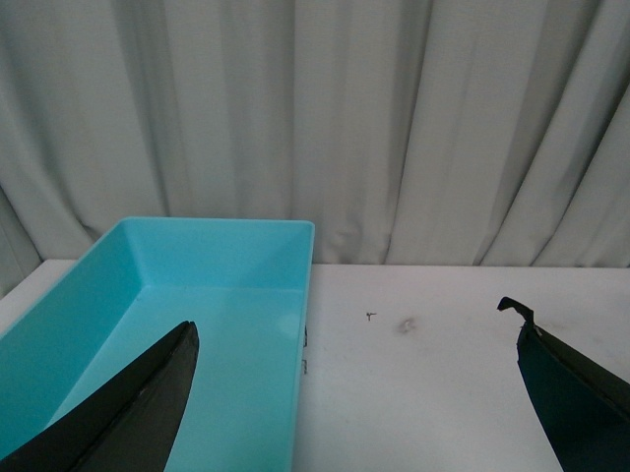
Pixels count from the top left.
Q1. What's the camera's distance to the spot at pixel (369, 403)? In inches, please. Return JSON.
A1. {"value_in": 14.9}

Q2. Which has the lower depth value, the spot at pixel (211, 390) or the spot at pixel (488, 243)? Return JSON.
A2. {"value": "spot at pixel (211, 390)"}

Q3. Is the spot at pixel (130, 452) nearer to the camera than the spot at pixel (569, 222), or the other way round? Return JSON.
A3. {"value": "spot at pixel (130, 452)"}

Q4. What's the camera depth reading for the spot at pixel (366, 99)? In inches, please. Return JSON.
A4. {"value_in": 16.9}

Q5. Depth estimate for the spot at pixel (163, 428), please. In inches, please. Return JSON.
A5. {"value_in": 3.2}

